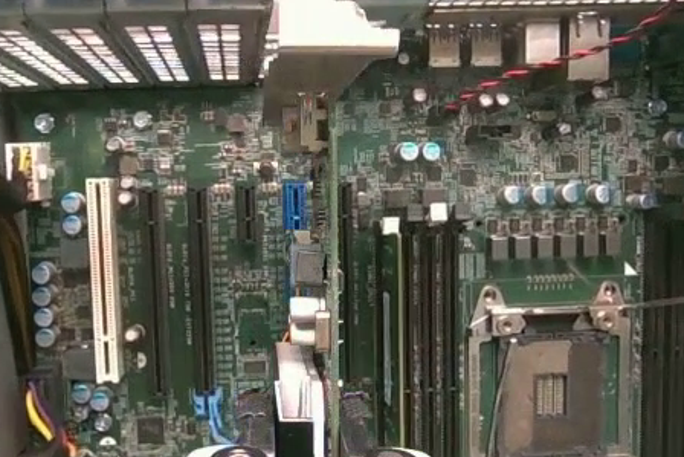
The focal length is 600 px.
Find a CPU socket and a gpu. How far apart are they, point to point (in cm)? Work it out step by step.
CPU socket: pixel (545, 390), depth ≈ 27.4 cm
Gpu: pixel (303, 445), depth ≈ 12.9 cm
Difference in the image plane ≈ 12.2 cm
Depth difference = 27.4 − 12.9 = 14.5 cm
Total distance = √(difference in the image plane² + depth difference²) = √(12.2² + 14.5²) = 18.9 cm
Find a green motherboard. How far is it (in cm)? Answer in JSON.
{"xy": [225, 168], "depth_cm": 26.2}
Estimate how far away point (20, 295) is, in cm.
25.1
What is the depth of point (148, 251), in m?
0.26
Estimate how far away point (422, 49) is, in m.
0.25
